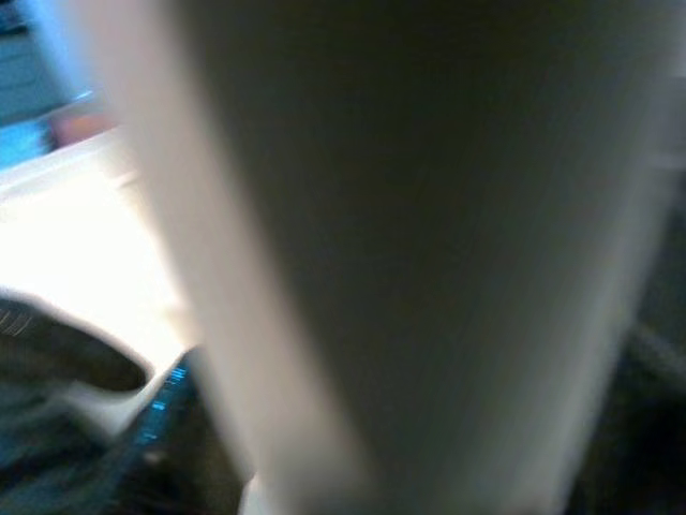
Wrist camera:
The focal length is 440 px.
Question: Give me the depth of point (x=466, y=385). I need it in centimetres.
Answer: approximately 5.8 centimetres

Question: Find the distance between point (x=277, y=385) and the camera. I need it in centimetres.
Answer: approximately 6.1 centimetres

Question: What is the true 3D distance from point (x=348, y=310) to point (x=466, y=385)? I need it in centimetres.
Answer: approximately 2.0 centimetres

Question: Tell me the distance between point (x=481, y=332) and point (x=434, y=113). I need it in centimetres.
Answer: approximately 2.9 centimetres

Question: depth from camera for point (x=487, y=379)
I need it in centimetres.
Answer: approximately 5.9 centimetres

